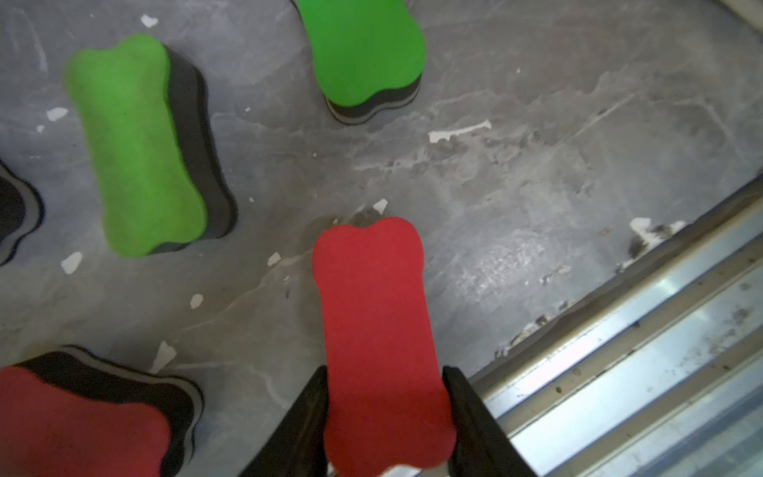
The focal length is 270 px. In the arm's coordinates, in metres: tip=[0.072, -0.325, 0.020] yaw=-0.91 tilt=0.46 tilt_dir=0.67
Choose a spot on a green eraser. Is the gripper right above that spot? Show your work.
Green eraser: pixel (366, 37)
Where the gripper would land: (383, 381)
Error right in the image ≈ -0.005 m
Error up in the image ≈ 0.114 m
Image right, in the arm's axes = (cos(yaw), sin(yaw)) = (cos(-0.91), sin(-0.91)) = (0.614, -0.790)
Image up, in the arm's axes = (-sin(yaw), cos(yaw)) = (0.790, 0.614)
Move = error right × image right + error up × image up = -0.005 × (0.614, -0.790) + 0.114 × (0.790, 0.614) = (0.087, 0.074) m
Goal = tip + move = (0.072, -0.325) + (0.087, 0.074) = (0.159, -0.251) m
Length of the move = √(0.087² + 0.074²) = 0.114 m
Lined up (within 0.02 m)? 0.114 ≥ 0.02, so no
